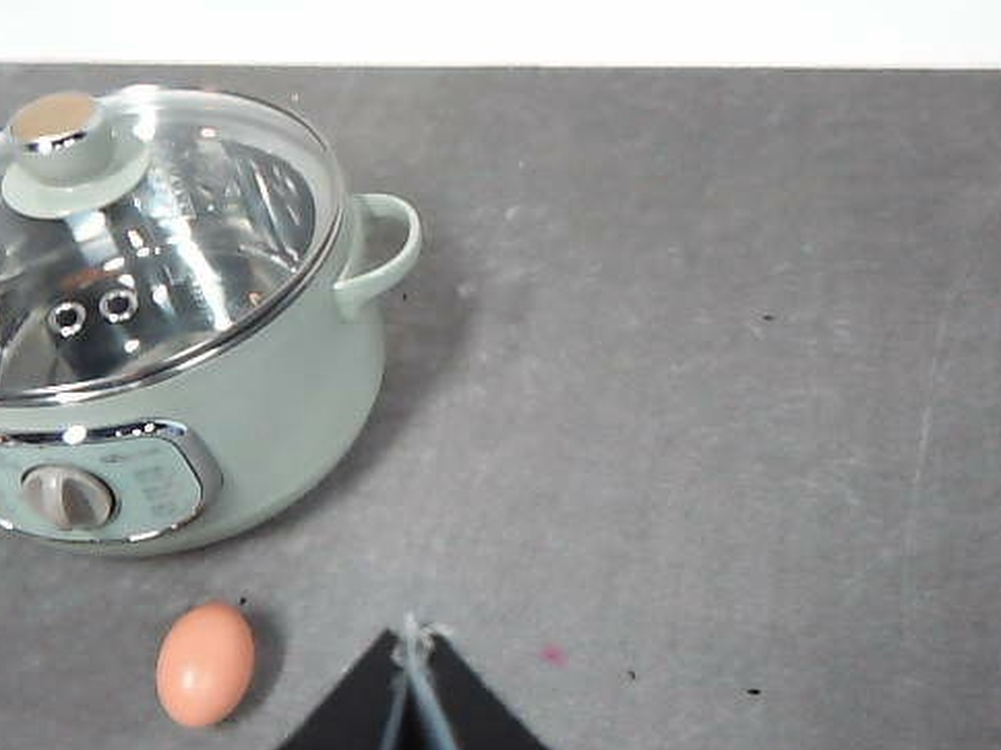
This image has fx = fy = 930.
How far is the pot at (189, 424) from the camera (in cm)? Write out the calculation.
Real size ≈ 22.3 cm
Opposite edges: (17, 109), (297, 499)
Size in pixels = sqrt((297 - 17)^2 + (499 - 109)^2) = 480 px
Distance from the camera = focal length * real size / size in pixels = 930 * 22.3 / 480 = 43.2 cm
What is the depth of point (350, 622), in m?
0.46
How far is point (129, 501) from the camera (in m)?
0.42
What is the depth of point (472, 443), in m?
0.52
